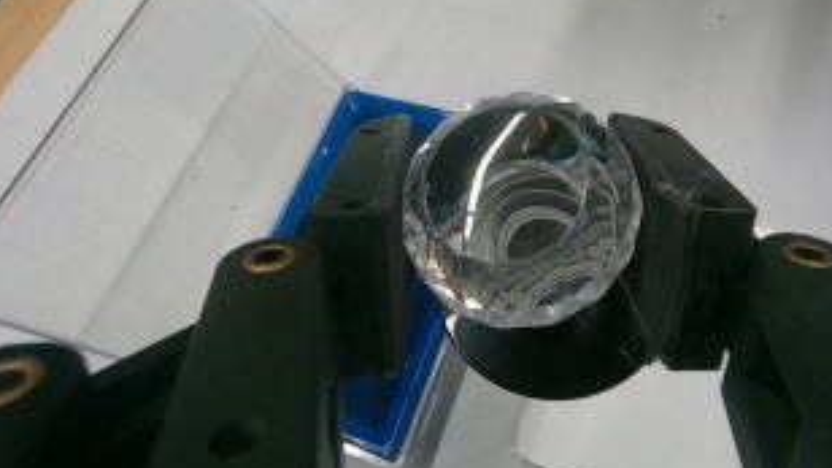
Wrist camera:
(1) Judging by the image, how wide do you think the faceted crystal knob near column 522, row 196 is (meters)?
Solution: 0.04
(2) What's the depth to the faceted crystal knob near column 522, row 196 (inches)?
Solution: 4
